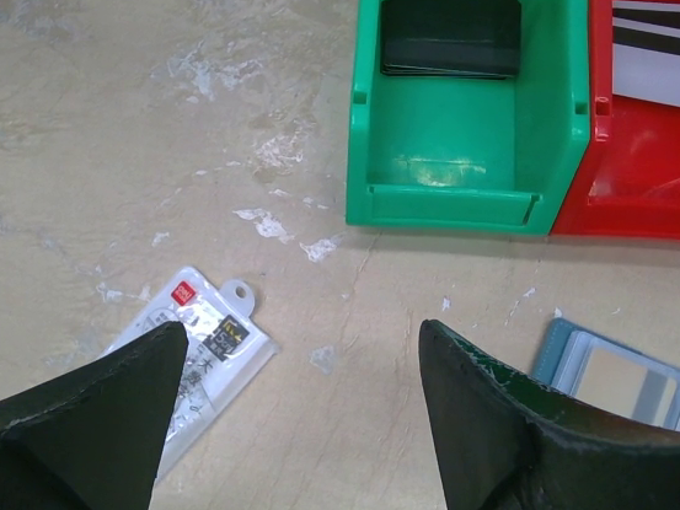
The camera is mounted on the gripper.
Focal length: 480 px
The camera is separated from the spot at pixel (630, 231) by 279 mm.
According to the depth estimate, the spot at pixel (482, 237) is 313 mm from the camera.
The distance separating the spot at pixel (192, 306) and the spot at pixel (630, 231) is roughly 268 mm.
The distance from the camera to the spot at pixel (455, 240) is 313 mm.
